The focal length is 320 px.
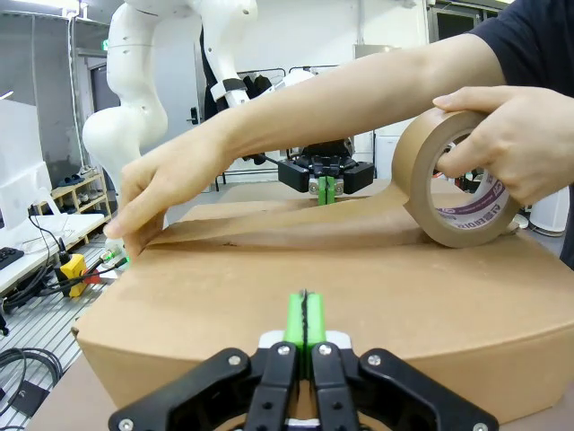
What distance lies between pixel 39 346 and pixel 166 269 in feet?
1.666

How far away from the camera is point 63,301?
61.5 centimetres

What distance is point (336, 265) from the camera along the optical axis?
0.223 m

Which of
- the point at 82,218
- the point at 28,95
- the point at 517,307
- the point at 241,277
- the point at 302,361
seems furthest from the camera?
the point at 28,95

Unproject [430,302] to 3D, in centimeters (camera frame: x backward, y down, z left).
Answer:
(-17.3, 4.6, -8.5)

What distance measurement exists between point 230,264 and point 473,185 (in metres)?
2.703

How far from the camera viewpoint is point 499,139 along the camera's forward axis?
0.174m

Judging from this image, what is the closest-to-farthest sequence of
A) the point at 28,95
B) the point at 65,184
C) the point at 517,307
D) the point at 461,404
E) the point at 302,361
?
the point at 461,404
the point at 302,361
the point at 517,307
the point at 28,95
the point at 65,184

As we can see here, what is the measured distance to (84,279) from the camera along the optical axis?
62.7 centimetres

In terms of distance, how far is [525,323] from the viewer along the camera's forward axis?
14.0 cm

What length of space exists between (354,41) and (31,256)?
150.15 inches

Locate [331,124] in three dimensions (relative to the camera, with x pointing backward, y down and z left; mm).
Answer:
(-270, -88, -39)

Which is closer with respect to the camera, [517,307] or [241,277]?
[517,307]

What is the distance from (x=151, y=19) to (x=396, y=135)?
3642 millimetres

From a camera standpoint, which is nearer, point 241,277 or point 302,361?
point 302,361

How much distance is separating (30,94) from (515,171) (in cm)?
340.2

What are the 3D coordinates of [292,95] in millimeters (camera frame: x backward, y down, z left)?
(-261, -111, -5)

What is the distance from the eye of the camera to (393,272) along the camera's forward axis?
0.209 metres

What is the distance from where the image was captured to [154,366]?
149mm

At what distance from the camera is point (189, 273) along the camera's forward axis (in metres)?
0.224

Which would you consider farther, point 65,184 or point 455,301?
point 65,184

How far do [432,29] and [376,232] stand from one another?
4.206m

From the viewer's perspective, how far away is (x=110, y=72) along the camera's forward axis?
1.860ft
